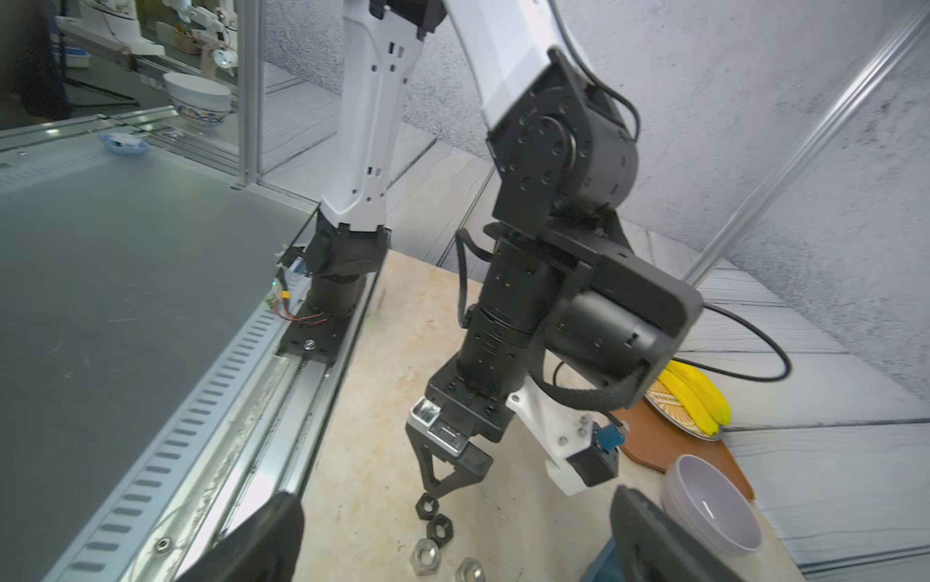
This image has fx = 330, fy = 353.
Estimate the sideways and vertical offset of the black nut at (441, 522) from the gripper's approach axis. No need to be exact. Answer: Left 2 cm and down 23 cm
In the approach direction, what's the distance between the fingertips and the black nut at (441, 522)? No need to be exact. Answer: 14 cm
